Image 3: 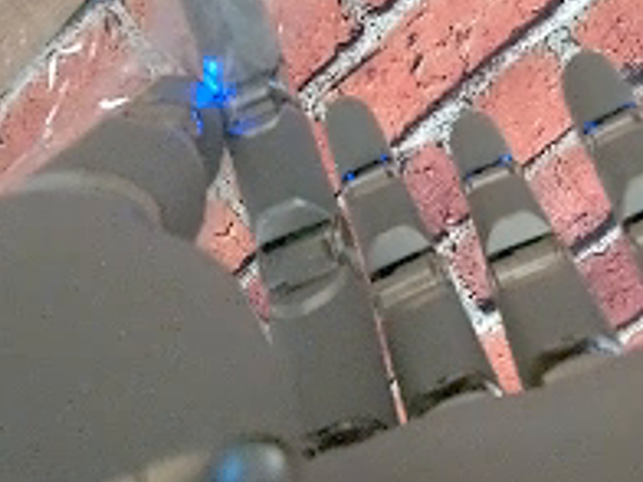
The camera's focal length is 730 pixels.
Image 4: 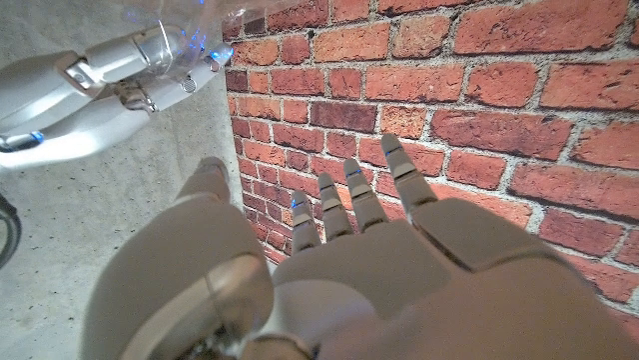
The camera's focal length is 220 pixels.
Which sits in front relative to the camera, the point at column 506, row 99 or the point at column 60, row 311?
point at column 506, row 99
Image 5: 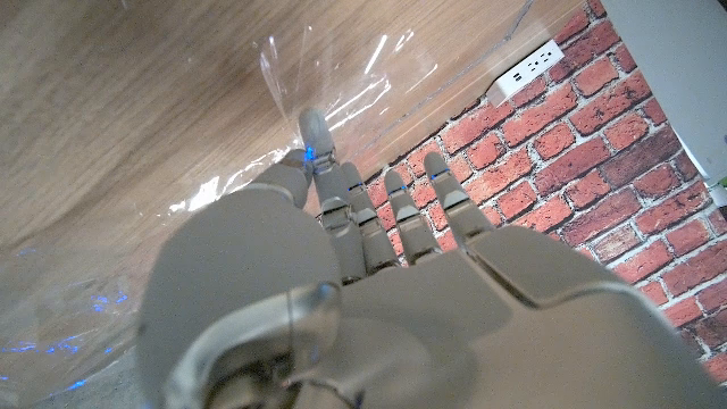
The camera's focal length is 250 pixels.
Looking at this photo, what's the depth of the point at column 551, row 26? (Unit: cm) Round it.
48
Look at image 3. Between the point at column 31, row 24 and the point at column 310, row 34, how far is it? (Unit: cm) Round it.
18
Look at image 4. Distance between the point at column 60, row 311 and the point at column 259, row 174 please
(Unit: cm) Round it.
63
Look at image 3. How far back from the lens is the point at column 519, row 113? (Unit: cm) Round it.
49
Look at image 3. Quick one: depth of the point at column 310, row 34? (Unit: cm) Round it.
50
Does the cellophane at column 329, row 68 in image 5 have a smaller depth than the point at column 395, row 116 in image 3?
yes
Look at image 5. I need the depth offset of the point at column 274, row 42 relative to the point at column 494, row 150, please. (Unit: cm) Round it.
-50
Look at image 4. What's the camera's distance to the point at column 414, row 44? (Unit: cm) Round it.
41
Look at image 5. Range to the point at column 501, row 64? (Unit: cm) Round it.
50
